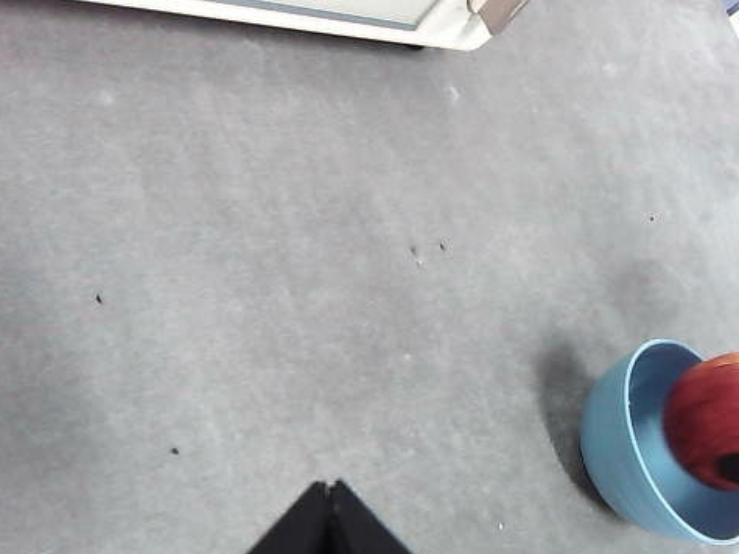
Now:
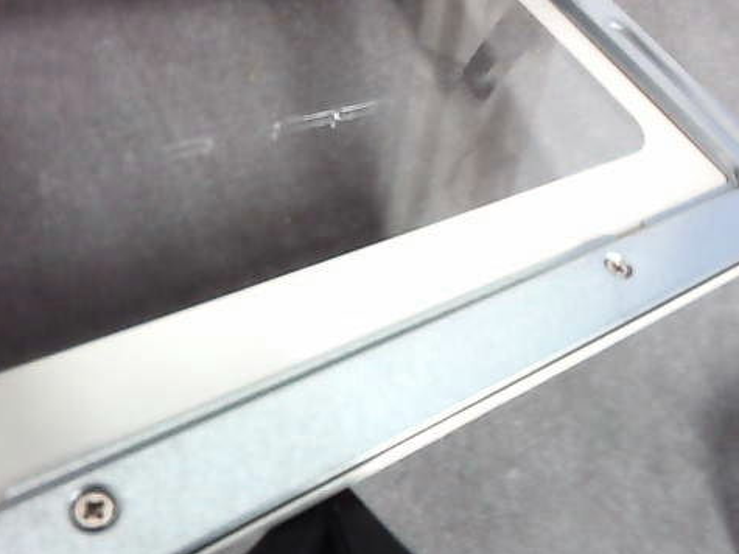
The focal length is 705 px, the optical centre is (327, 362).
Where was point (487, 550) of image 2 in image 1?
[387, 394]
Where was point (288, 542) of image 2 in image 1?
on the gripper
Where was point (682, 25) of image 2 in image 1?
[545, 132]
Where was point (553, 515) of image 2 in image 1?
[430, 388]
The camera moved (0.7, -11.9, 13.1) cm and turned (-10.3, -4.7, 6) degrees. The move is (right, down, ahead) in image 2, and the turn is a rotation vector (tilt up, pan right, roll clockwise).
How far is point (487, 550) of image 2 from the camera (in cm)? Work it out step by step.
In image 1: (387, 394)
Lens distortion: small
Without the rotation = (387, 394) rotated by (10.3, 4.7, -6) degrees = (443, 257)
Parallax in y = 257 - 550 = -293 px
Pixels from centre = 257 - 362 = -105 px
Depth = (focal length * move down - pixels from centre * move ahead) / parallax = (705 * (-11.9) - (-105) * 13.1) / (-293) = (-8389.5 - (-1375.5)) / (-293) = -7014 / (-293) = 23.9 cm
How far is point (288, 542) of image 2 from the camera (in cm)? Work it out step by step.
In image 1: it moves with the camera, so can't triangulate
Depth by eye ~ 10.4 cm
